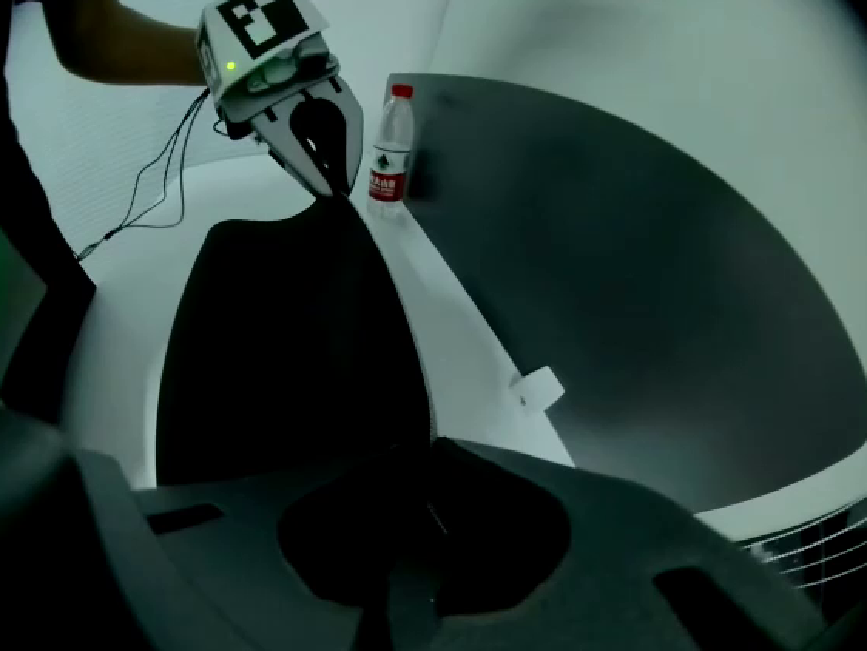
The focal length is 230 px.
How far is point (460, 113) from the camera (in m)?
0.243
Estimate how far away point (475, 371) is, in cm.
25.8
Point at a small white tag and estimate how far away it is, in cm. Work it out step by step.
Pixel: (539, 387)
Edge pixels: (526, 376), (550, 407)
Span in the image = √((550 − 526)² + (407 − 376)²) = 39 px
Physical span ≈ 3.8 cm
Distance = focal length × physical span ÷ span in the image = 230 × 3.8 ÷ 39 = 22.4 cm
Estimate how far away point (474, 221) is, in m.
0.280
